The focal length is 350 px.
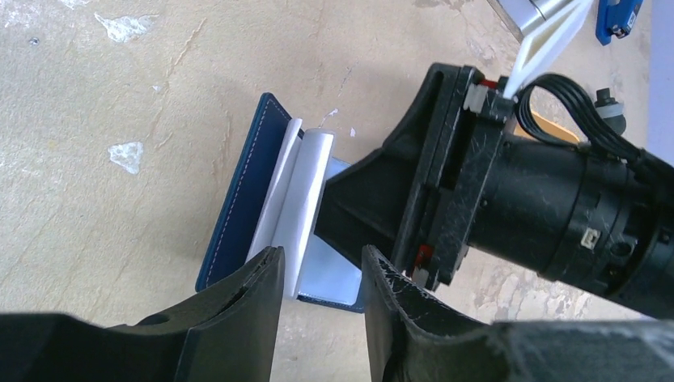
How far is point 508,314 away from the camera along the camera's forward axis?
37.4 centimetres

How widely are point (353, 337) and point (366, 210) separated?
5.30 inches

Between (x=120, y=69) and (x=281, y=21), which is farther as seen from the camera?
(x=281, y=21)

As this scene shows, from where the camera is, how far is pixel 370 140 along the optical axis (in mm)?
277

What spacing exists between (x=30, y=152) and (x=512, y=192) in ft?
0.72

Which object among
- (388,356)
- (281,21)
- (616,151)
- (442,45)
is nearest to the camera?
(388,356)

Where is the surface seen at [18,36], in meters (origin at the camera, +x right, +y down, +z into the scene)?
(-0.151, -0.073, 0.166)

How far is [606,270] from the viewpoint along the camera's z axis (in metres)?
0.13

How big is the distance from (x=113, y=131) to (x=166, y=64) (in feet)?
0.16

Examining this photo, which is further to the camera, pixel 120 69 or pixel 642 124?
pixel 642 124

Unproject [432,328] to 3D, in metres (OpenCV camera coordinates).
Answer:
(0.018, 0.026, 0.066)

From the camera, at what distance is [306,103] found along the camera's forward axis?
0.25m

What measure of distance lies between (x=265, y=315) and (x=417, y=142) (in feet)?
0.31

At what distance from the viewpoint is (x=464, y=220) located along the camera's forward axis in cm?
13.8

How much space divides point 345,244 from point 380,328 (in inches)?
3.95

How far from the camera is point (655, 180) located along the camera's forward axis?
0.12 metres

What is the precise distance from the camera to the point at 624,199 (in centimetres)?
12.4

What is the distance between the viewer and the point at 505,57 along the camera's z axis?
381 millimetres

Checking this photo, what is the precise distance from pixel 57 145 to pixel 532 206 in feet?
0.72

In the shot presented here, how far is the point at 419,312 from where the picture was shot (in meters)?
0.08

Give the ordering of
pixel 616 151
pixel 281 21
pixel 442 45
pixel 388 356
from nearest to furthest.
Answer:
pixel 388 356, pixel 616 151, pixel 281 21, pixel 442 45

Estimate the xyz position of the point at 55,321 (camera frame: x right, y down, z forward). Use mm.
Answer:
(-26, 12, 32)

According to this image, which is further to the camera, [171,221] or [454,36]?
[454,36]
